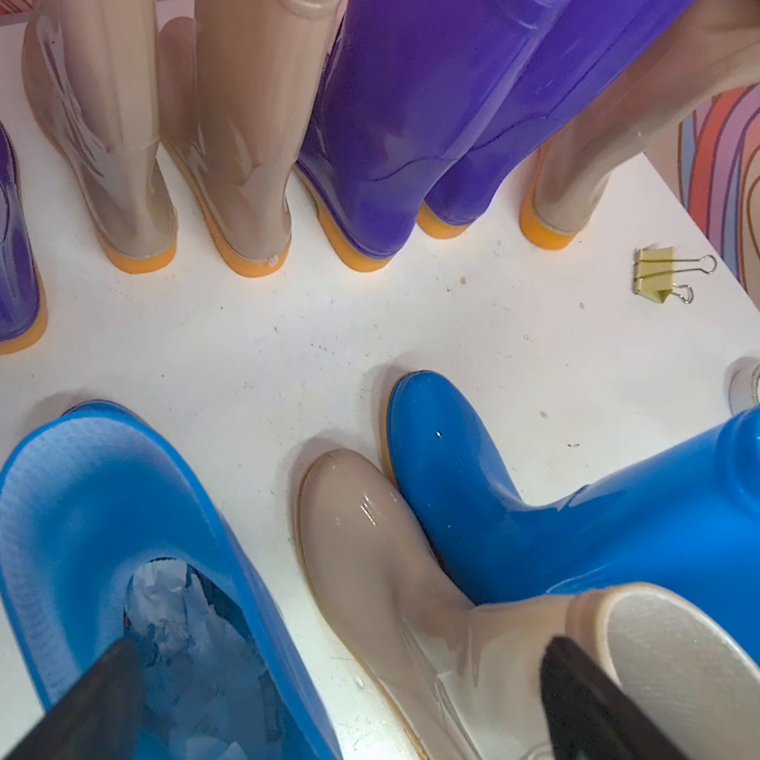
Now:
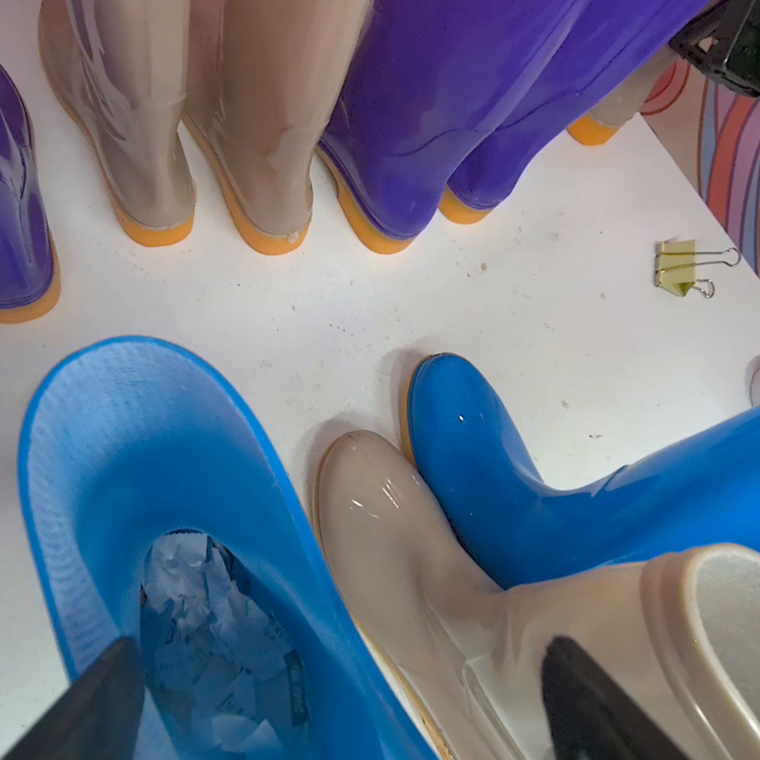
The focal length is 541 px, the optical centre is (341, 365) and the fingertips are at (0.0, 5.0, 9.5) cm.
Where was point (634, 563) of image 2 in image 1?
[567, 594]
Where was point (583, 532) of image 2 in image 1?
[551, 547]
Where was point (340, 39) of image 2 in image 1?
[299, 88]
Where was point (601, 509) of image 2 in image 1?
[567, 524]
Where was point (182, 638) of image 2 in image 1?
[163, 660]
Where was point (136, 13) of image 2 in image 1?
[103, 74]
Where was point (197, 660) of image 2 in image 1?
[177, 682]
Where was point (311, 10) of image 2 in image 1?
[270, 63]
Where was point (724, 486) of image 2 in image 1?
[660, 515]
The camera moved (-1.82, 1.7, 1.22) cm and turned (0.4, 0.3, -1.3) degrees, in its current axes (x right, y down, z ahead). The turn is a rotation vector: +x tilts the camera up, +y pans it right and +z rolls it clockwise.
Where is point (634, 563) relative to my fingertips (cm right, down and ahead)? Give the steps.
Same point in image 1: (567, 594)
Lens distortion: small
Without the rotation = (567, 594) rotated by (-0.4, -0.3, 1.3) degrees = (559, 603)
Disparity in x = 559 - 634 = -75 px
Pixels from centre = 559 - 341 = 218 px
Depth = (focal length × move right - pixels from centre × move ahead) / disparity = (541 × (-1.82) - 218 × 1.22) / (-75) = (-984.62 - 265.96) / (-75) = -1250.58 / (-75) = 16.7 cm
Right of the camera ≈ 9.1 cm
Down from the camera ≈ 5.7 cm
Offset = (right, down, depth) - fingertips = (9.1, 5.7, 16.7) - (0.0, 5.0, 9.5) = (9.1, 0.7, 7.2) cm
If I closed now, would that point be between the fingertips? no
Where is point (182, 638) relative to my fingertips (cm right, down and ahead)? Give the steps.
Same point in image 1: (163, 660)
Lens distortion: small
Without the rotation = (163, 660) rotated by (-0.4, -0.3, 1.3) degrees = (152, 661)
Disparity in x = 152 - 182 = -30 px
Pixels from centre = 152 - 341 = -189 px
Depth = (focal length × move right - pixels from centre × move ahead) / disparity = (541 × (-1.82) - (-189) × 1.22) / (-30) = (-984.62 - (-230.58)) / (-30) = -754.04 / (-30) = 25.1 cm
Right of the camera ≈ -7.4 cm
Down from the camera ≈ 11.8 cm
Offset = (right, down, depth) - fingertips = (-7.4, 11.8, 25.1) - (0.0, 5.0, 9.5) = (-7.4, 6.8, 15.6) cm
If I closed now, would that point be between the fingertips? no
